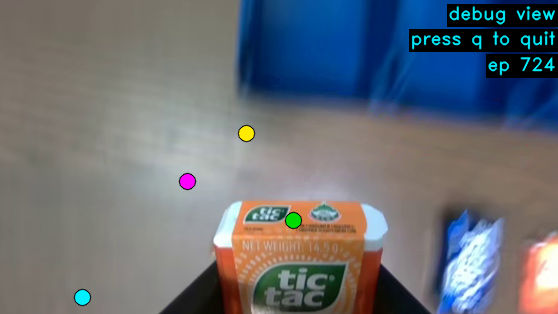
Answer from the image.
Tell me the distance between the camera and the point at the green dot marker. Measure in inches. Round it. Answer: 3 in
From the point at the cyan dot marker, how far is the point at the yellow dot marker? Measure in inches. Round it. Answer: 7 in
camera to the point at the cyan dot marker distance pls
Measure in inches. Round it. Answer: 11 in
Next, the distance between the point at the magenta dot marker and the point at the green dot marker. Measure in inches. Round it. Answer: 8 in
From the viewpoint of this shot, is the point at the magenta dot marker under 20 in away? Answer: Yes
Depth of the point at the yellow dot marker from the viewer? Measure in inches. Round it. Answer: 11 in
